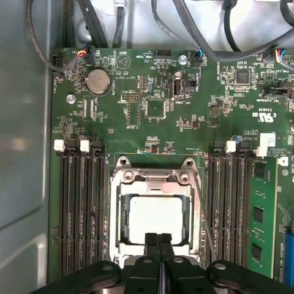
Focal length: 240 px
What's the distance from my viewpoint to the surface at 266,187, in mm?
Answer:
The depth is 181 mm.
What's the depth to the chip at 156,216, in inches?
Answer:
About 7.8 in from the camera.
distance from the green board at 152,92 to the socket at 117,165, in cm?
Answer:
About 6.8 cm, straight-line.
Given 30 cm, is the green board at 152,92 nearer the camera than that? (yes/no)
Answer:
yes
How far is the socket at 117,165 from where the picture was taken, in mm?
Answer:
The camera is 205 mm from the socket at 117,165.
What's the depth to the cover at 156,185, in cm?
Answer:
Close to 19.9 cm.
